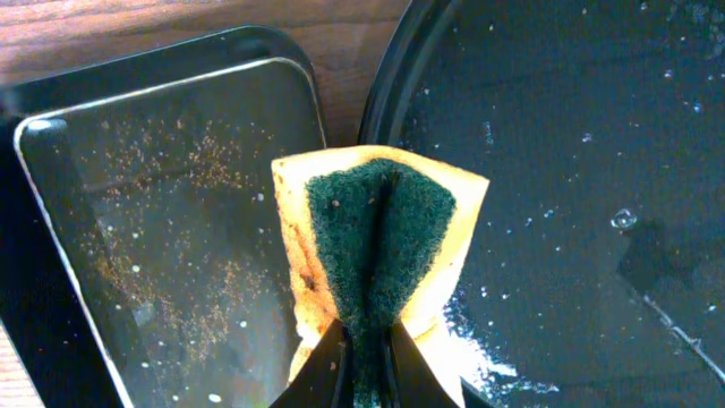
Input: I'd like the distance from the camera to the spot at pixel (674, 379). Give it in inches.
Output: 8.3 inches
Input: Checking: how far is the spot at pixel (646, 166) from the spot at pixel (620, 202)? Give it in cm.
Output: 2.2 centimeters
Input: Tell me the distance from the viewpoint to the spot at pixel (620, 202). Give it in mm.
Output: 192 millimeters
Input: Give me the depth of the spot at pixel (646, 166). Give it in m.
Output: 0.188 meters
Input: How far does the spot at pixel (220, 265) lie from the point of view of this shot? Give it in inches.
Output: 8.5 inches
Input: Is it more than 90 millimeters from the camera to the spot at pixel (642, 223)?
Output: yep
